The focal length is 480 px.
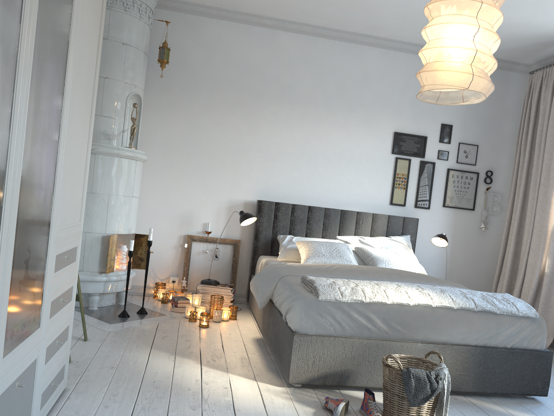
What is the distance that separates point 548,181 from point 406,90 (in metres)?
1.63

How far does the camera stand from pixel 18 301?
1.90 meters

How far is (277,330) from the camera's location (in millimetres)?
3157

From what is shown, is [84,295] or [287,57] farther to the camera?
[287,57]

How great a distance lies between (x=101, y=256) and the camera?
388 centimetres

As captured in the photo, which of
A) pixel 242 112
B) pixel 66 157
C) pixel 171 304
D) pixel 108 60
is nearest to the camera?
pixel 66 157

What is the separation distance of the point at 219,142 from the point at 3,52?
2.56m

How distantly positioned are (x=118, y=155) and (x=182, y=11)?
1682 mm

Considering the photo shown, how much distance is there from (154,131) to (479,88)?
332 centimetres

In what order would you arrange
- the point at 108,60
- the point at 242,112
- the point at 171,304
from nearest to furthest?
the point at 108,60 < the point at 171,304 < the point at 242,112

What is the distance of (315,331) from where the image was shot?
8.85 feet

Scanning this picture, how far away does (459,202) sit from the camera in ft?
17.0

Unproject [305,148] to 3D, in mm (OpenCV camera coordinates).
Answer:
(294, -692, 4876)

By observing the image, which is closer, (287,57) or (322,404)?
(322,404)

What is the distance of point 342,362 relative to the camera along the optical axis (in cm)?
273

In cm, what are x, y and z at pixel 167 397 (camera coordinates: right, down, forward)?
(-55, 91, 240)

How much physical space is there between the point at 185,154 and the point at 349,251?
184cm

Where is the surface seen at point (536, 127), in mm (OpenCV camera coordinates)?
(2594, -890, 4786)

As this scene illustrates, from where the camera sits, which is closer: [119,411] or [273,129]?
[119,411]

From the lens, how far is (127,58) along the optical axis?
12.9 ft

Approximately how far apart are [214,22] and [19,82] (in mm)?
3634

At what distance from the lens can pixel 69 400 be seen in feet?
7.38

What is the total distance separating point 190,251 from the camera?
4.69 m
